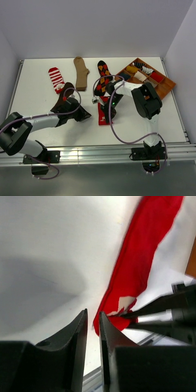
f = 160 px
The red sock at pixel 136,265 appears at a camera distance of 22.1 cm.
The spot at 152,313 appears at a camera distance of 20.5 cm.
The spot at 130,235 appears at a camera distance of 18.2 cm.
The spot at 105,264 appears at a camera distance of 18.4 cm.
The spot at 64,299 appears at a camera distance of 16.4 cm.
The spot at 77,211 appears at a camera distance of 12.8 cm.
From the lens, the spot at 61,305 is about 16.5 cm away.
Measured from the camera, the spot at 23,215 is 10.2 cm away.
